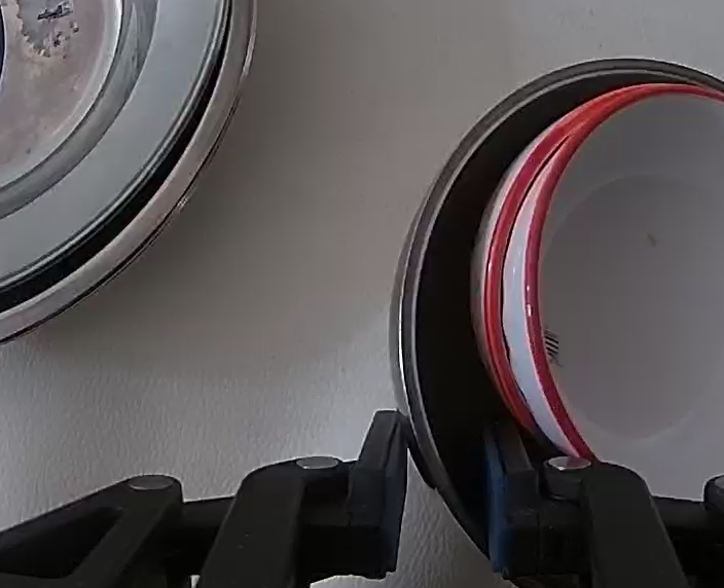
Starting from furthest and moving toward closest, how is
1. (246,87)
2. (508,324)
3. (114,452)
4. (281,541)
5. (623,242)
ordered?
(246,87)
(114,452)
(623,242)
(508,324)
(281,541)

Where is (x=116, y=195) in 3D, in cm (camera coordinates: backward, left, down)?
(-16.7, 5.5, -2.1)

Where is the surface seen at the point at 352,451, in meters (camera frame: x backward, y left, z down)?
(-0.190, 0.003, 0.039)

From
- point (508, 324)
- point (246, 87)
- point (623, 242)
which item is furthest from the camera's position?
point (246, 87)

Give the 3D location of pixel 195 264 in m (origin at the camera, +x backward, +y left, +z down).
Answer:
(-0.195, 0.043, -0.007)

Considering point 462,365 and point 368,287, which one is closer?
point 462,365

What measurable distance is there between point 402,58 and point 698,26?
4.07 inches

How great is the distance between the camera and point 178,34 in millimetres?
180

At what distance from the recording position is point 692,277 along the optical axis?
6.36 inches

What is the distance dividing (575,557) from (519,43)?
0.537ft

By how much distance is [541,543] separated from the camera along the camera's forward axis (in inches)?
3.96

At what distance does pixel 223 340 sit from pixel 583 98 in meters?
0.104

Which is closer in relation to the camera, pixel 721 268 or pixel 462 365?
pixel 462 365

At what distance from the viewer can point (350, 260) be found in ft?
0.655

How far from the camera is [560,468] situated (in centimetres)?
11.0

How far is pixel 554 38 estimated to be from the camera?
220 mm

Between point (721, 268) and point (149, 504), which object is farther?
point (721, 268)

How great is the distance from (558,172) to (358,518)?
6.7 centimetres

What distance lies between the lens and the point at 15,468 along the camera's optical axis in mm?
180

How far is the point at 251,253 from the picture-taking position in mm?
197

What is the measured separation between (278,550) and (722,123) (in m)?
0.126

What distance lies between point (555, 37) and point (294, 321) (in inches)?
4.56

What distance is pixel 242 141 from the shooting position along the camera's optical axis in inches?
7.94
